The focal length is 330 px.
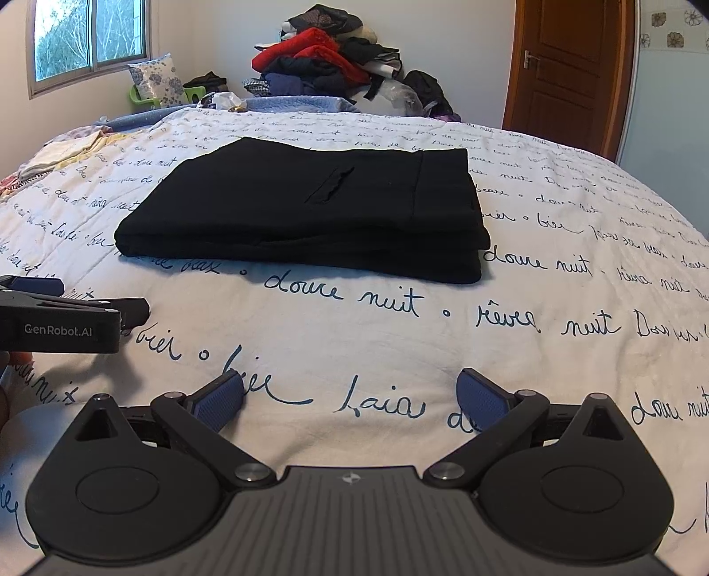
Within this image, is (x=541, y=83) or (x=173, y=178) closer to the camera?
(x=173, y=178)

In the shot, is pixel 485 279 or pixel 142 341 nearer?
pixel 142 341

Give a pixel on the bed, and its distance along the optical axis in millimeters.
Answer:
(576, 310), 173 millimeters

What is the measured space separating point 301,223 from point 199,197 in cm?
9.4

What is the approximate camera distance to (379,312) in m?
0.175

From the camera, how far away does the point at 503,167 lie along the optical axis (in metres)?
0.390

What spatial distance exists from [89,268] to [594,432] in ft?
1.058

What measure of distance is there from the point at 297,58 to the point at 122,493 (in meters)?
1.974

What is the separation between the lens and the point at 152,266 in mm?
208

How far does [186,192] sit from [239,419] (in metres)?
0.187

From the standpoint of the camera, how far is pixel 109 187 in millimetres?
347

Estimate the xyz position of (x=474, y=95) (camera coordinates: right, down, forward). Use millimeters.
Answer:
(872, -1447, 1918)

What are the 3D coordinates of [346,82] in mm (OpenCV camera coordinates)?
(-31, -1253, 1626)

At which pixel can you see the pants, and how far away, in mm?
[306, 208], 202 mm

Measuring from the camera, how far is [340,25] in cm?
146.1

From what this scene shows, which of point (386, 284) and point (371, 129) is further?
point (371, 129)

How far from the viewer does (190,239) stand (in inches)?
7.74

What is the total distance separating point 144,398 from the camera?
12.8cm

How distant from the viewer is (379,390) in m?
0.138
